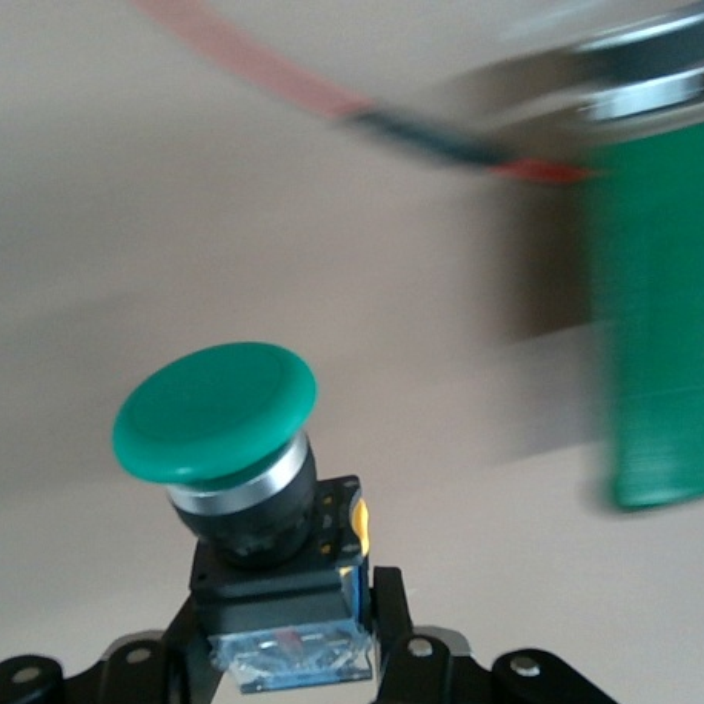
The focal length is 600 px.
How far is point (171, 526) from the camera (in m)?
0.306
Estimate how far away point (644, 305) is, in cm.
19.1
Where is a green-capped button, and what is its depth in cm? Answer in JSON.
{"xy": [226, 406], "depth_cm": 11.4}
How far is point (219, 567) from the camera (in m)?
0.126
